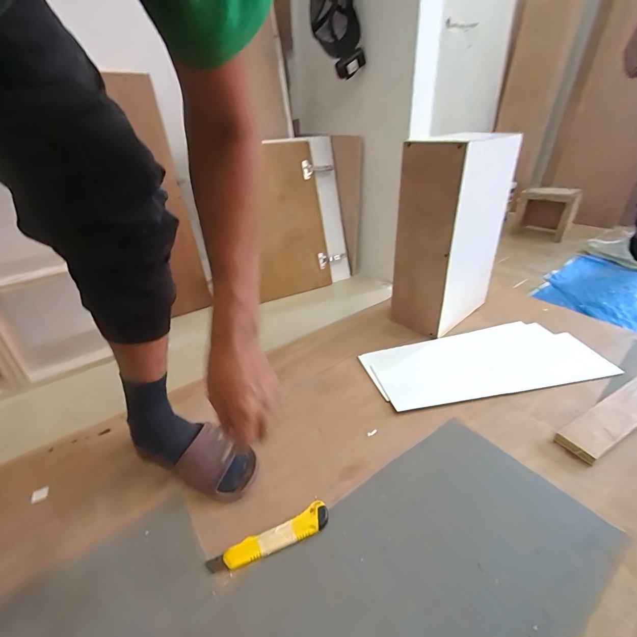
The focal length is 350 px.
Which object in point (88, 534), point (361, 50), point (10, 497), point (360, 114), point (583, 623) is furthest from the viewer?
point (360, 114)

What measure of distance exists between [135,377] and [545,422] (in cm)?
69.0

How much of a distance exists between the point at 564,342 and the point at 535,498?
1.449 feet

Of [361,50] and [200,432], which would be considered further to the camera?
[361,50]

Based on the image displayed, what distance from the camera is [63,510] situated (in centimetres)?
52.0

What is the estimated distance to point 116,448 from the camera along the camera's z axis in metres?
0.612

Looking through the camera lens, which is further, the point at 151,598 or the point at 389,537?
the point at 389,537

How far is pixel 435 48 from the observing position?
3.393 ft

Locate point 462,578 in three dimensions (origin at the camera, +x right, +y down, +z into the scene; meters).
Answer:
(0.181, 0.326, 0.434)

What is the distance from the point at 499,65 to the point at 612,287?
4.552ft

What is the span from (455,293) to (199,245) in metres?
0.893

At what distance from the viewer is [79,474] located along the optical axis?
1.907 feet

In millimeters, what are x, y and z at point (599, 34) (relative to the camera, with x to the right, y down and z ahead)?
(1127, -1139, 1388)

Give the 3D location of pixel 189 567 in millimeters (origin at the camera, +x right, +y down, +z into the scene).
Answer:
(-168, 324, 450)

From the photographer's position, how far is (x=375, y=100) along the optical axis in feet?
3.795

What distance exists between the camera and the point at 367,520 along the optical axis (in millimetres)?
505

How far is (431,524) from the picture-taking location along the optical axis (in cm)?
49.4

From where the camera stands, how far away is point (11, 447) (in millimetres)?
891

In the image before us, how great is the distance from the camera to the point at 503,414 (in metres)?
0.646

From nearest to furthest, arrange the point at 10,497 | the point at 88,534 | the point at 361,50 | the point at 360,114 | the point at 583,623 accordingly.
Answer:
the point at 583,623 → the point at 88,534 → the point at 10,497 → the point at 361,50 → the point at 360,114

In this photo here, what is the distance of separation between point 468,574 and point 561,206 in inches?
58.90

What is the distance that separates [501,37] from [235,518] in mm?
2366
